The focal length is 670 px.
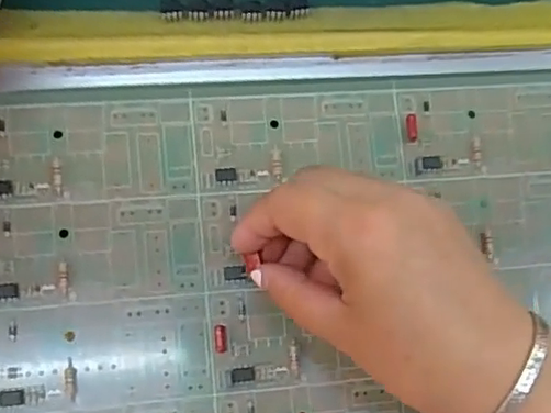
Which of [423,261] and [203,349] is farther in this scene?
[203,349]

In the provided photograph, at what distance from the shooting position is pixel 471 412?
218 mm

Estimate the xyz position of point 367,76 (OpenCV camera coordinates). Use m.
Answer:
(0.044, -0.060, 0.321)

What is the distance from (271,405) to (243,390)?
0.01 metres

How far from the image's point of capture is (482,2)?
324 millimetres

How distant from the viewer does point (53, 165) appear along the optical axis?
298 millimetres

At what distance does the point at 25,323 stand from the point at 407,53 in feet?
0.69

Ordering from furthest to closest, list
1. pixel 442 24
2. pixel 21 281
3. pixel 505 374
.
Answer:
pixel 442 24, pixel 21 281, pixel 505 374

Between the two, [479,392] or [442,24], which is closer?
[479,392]

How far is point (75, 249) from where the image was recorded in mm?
292

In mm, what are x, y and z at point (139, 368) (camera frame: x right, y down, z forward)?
(-58, 70, 284)

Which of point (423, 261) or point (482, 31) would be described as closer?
point (423, 261)

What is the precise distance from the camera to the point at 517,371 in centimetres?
21.5

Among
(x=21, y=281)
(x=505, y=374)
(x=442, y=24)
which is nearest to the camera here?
(x=505, y=374)

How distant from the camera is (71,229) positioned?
0.29 m

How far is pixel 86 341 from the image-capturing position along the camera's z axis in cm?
28.5

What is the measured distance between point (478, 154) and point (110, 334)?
0.617 ft

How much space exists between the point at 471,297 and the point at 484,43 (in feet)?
0.49

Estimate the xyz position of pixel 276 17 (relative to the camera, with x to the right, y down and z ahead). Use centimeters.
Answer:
(0.1, -8.2, 30.6)

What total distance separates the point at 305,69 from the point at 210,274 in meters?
0.10

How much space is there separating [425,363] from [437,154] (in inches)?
4.96

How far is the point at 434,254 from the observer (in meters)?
0.22

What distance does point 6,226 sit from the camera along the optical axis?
292 millimetres
